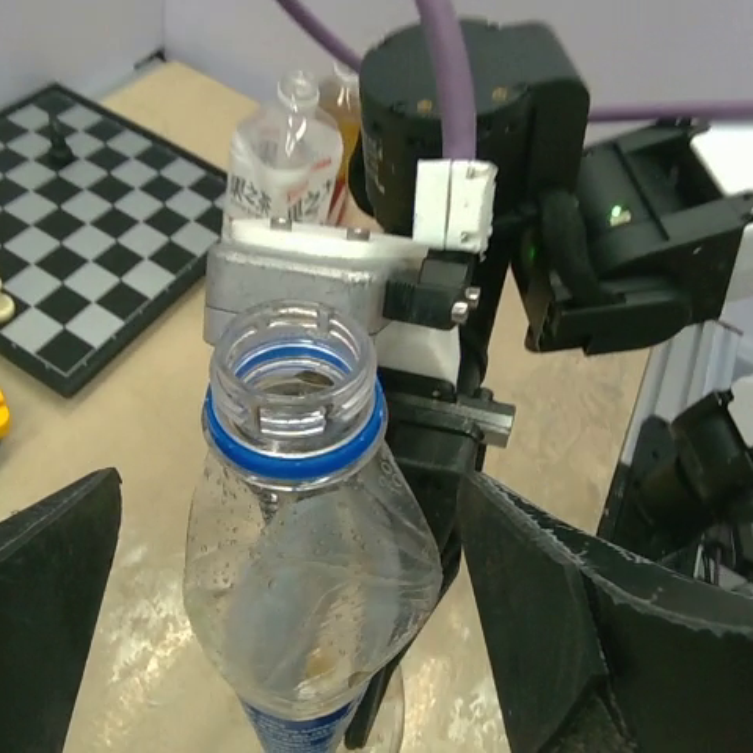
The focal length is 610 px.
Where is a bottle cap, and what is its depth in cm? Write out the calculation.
Position in the image: (298, 90)
Endpoints: (278, 90), (319, 90)
Apparent span = 319 - 278 = 41 px
Actual span ≈ 3.0 cm
Distance from the camera = focal length * actual span / apparent span = 610 * 3.0 / 41 = 44.6 cm
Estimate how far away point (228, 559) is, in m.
0.11
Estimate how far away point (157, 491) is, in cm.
47.6
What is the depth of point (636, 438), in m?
0.60
